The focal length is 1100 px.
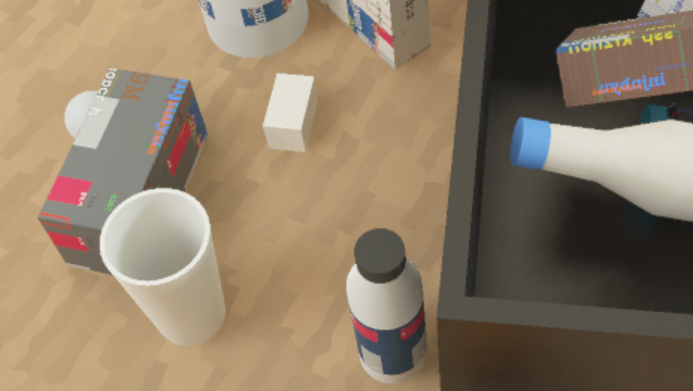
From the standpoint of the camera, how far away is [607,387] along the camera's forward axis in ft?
2.10

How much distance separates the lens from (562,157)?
0.67m

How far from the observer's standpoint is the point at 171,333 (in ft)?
2.51

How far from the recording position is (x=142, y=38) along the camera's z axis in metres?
0.94

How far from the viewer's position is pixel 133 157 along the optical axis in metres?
0.79

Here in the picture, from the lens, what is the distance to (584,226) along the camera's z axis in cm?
80.2

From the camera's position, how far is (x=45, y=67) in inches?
36.72

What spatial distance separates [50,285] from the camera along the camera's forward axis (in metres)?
0.82
